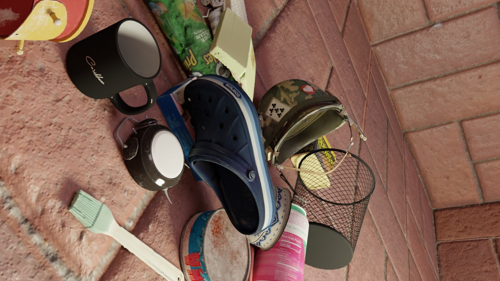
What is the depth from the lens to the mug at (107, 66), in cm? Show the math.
Edges: (126, 18), (126, 115)
Real span parallel to the image plane ~ 12.2 cm
Apparent span = 115 - 18 = 97 px
Focal length ~ 420 px
Depth = focal length * real span / apparent span = 420 * 12.2 / 97 = 52.8 cm
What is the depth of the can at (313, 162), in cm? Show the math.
Edges: (305, 147), (330, 185)
Real span parallel to the image plane ~ 11.8 cm
Apparent span = sqrt((330 - 305)**2 + (185 - 147)**2) = 45 px
Depth = focal length * real span / apparent span = 420 * 11.8 / 45 = 110.1 cm
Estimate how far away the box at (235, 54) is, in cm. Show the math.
Edges: (226, 8), (251, 100)
Real span parallel to the image plane ~ 16.9 cm
Apparent span = sqrt((251 - 226)**2 + (100 - 8)**2) = 95 px
Depth = focal length * real span / apparent span = 420 * 16.9 / 95 = 74.7 cm
